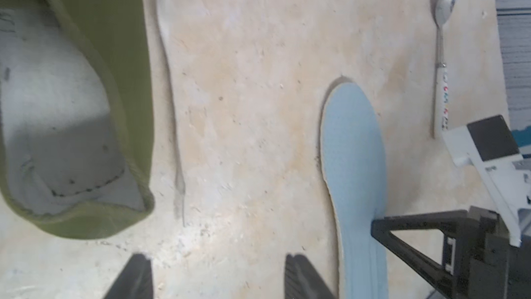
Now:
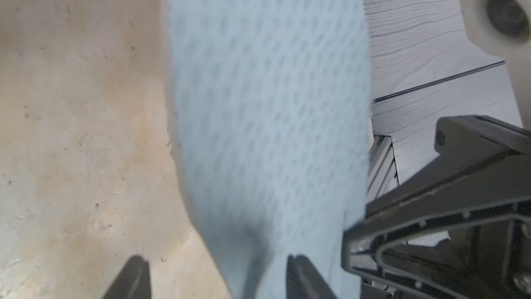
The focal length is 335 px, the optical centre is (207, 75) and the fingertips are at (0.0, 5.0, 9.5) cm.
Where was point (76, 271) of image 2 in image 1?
[249, 235]
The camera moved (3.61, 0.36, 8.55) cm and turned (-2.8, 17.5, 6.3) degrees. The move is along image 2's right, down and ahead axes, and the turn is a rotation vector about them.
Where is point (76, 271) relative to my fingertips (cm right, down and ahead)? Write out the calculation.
Same point in image 1: (249, 235)
Lens distortion: small
Without the rotation = (249, 235) rotated by (2.8, -17.5, -6.3) degrees = (162, 216)
Disparity in x = 162 - 76 = 86 px
Pixels from centre = 162 - 207 = -45 px
Depth = (focal length * move right - pixels from centre * move ahead) / disparity = (335 * 3.61 - (-45) * 8.55) / 86 = (1209.35 - (-384.75)) / 86 = 1594.1 / 86 = 18.5 cm
Right of the camera ≈ -7.3 cm
Down from the camera ≈ 10.1 cm
From the fingertips = (right, down, depth) - fingertips = (-7.3, 10.1, 18.5) - (0.0, 5.0, 9.5) = (-7.3, 5.1, 9.0) cm
Would closing now pinch that exact spot? no
